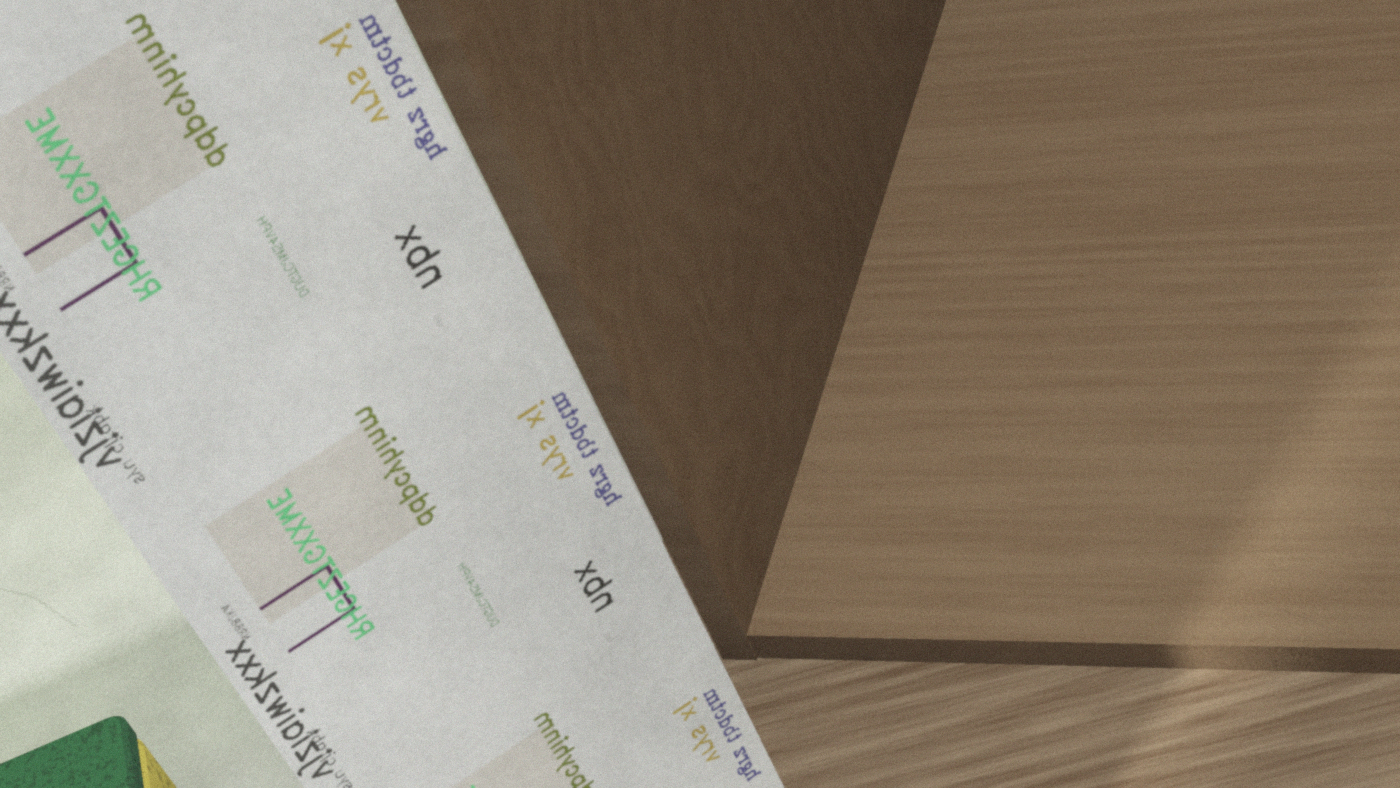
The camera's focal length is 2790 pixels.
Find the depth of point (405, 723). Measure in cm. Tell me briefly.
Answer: Estimated at 34.4 cm.
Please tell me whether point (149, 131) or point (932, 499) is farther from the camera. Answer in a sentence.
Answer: Point (932, 499), it's more distant.
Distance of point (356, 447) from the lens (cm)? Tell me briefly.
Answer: About 31.7 cm from the camera.
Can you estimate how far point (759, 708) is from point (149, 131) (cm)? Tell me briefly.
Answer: Close to 24.5 cm.
